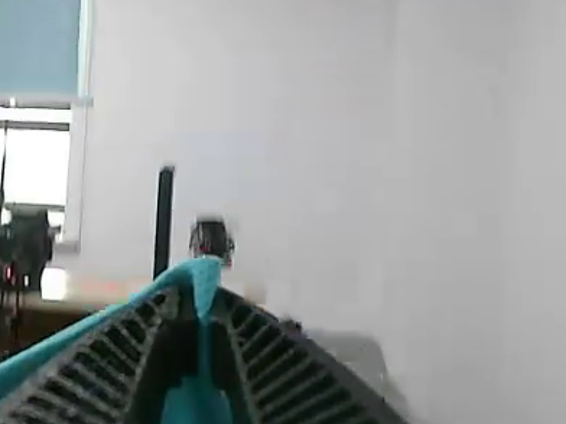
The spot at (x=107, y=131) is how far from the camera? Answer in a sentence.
From the lens, the spot at (x=107, y=131) is about 81.9 in away.

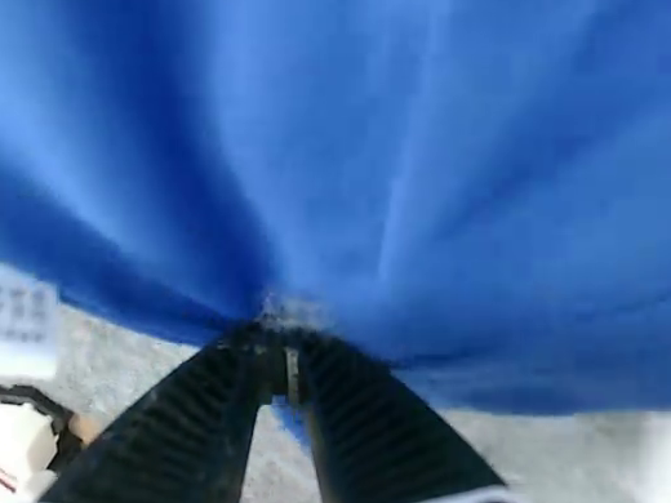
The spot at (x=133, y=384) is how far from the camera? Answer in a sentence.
From the lens, the spot at (x=133, y=384) is about 6.6 in away.

